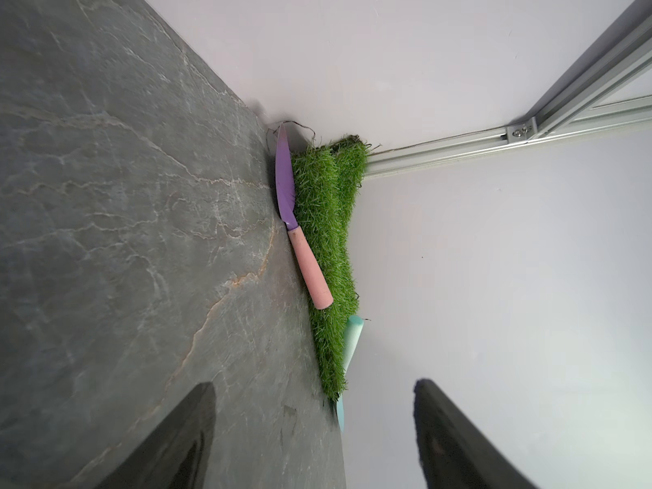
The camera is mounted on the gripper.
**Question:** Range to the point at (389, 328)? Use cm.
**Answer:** Approximately 56.0cm.

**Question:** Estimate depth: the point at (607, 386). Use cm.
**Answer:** Close to 49.9cm.

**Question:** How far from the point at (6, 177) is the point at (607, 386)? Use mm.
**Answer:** About 754mm.

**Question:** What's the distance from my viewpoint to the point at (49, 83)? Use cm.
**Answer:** That's 9.2cm.

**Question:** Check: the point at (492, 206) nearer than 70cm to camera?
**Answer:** yes

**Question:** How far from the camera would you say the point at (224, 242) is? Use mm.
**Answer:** I'd say 195mm.

